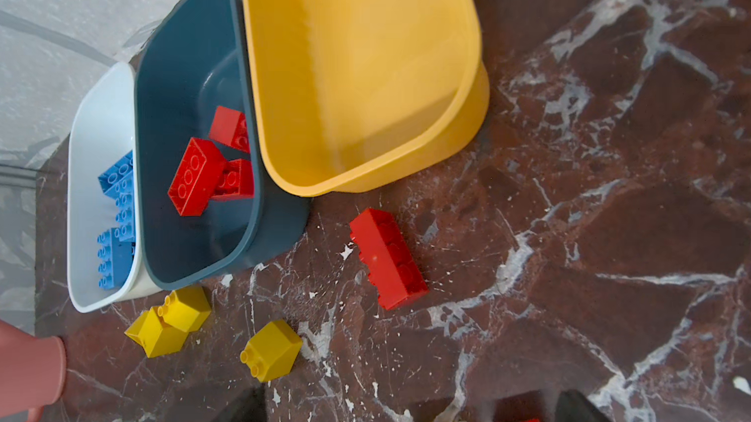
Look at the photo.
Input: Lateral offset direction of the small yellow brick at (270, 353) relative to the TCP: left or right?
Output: Left.
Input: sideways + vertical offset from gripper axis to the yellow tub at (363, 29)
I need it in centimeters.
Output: 3.9 cm to the left / 9.1 cm up.
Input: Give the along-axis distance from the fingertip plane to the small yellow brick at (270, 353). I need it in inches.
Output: ~5.3 in.
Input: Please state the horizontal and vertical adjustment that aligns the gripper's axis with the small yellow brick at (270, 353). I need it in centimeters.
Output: 11.3 cm to the left / 13.2 cm down.
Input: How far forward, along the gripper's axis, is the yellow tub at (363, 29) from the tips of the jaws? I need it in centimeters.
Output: ~25.8 cm.
